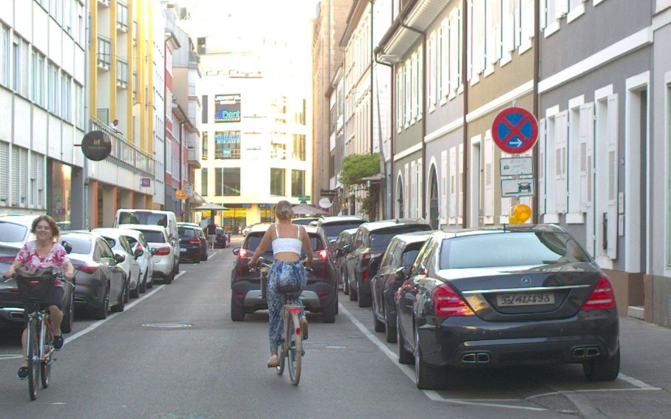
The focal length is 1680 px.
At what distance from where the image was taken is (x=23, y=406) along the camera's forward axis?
46.6ft

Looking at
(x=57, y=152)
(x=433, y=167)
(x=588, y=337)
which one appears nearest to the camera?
(x=588, y=337)

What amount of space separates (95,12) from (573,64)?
31438mm

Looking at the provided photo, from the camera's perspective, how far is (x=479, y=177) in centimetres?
4359

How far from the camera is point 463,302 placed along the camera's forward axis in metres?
14.9

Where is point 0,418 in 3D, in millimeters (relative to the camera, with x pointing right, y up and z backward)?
(-2650, -1649, -13215)

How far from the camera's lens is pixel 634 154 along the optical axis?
25.3 meters

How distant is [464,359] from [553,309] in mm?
927

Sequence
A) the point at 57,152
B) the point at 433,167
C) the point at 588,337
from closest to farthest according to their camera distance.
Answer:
the point at 588,337
the point at 57,152
the point at 433,167

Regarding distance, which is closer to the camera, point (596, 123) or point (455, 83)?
point (596, 123)

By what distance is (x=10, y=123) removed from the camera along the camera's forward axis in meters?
38.5

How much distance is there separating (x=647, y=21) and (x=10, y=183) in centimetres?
1923

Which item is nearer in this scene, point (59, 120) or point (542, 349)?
point (542, 349)

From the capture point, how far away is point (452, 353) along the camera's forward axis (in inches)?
583

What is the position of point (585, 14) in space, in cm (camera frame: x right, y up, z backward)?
(433, 335, -2927)

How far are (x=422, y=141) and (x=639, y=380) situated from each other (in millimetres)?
44587

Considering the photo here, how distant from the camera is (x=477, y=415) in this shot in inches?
547

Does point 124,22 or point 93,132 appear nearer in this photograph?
point 93,132

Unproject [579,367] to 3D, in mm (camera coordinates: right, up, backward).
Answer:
(2259, -1454, -15627)

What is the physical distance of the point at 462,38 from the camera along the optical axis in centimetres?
4759

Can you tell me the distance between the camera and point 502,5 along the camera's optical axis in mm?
40061

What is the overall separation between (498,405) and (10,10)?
26055 mm

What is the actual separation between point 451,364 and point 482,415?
4.15 ft
